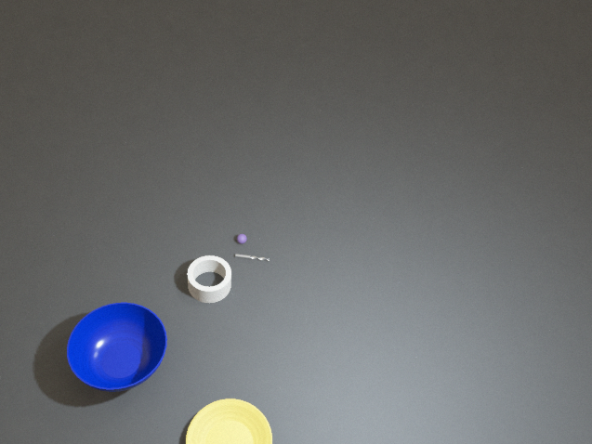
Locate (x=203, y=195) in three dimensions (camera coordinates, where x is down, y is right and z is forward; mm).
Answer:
(-70, -245, 1658)

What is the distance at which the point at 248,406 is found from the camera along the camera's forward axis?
127.2 cm

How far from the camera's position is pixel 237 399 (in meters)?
1.277

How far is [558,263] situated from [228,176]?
89.4 cm

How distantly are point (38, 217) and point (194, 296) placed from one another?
46.3cm

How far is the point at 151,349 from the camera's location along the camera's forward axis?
52.62 inches

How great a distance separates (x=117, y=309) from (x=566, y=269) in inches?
43.56

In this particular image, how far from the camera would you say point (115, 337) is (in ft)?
4.448

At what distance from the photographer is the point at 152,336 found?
1.343 meters

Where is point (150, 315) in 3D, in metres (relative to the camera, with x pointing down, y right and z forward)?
(0.199, -0.311, 1.336)

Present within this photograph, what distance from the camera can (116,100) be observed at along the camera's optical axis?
187.2 cm

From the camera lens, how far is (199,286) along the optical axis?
1414 millimetres

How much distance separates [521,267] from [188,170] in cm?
91.2

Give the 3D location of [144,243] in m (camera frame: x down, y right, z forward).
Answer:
(0.054, -0.373, 1.536)

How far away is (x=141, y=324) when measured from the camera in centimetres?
135.5

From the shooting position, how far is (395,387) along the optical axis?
135.3 cm
